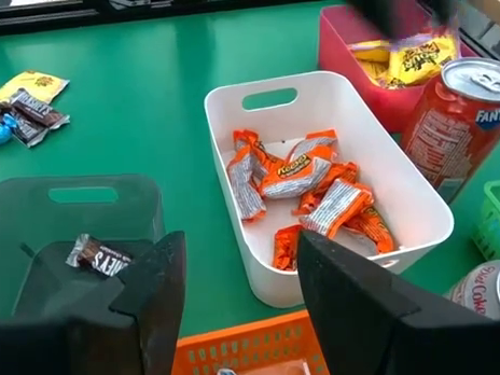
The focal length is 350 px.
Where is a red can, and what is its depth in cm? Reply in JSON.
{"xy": [461, 108], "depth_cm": 24.5}
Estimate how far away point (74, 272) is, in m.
0.305
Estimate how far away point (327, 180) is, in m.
0.311
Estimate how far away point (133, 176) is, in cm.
26.4
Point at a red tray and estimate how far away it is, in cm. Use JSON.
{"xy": [349, 59], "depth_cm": 37.9}
